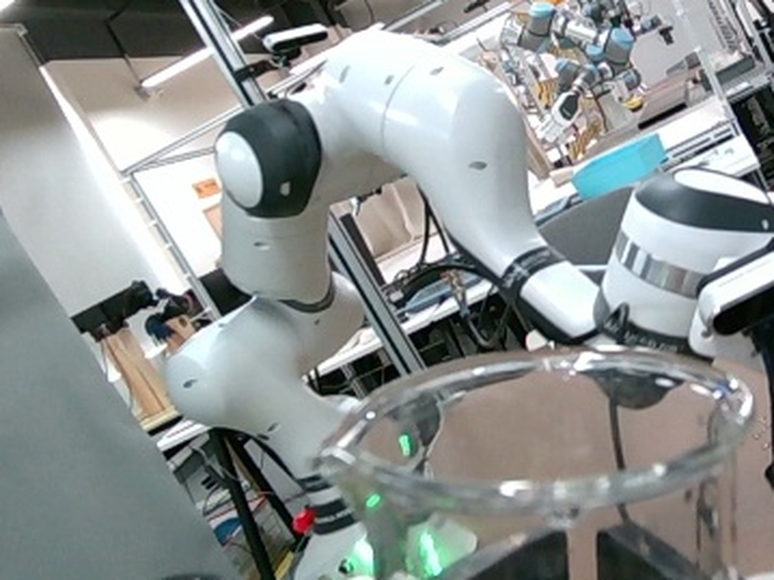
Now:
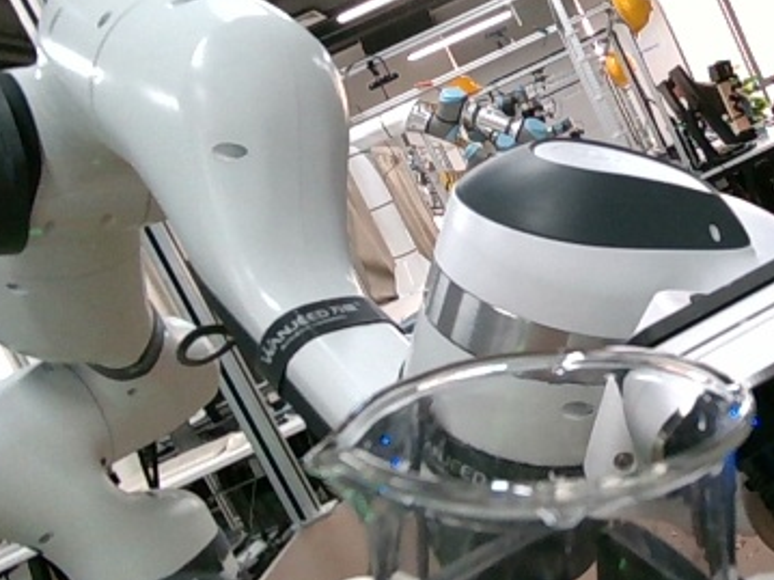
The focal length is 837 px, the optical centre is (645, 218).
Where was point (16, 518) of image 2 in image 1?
[250, 414]
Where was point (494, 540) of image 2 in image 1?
moved
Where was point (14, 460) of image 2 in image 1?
[246, 376]
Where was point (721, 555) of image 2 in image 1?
on the gripper
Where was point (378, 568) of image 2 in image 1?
on the gripper
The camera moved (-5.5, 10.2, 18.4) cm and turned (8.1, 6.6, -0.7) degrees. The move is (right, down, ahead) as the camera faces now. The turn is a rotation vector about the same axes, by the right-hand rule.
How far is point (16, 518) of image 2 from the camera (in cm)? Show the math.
Match in image 1: (250, 414)
Lens distortion: too large to triangulate
Depth ≈ 63.0 cm
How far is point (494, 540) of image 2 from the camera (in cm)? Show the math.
Match in image 1: it moved, so can't triangulate
Depth ≈ 9.2 cm
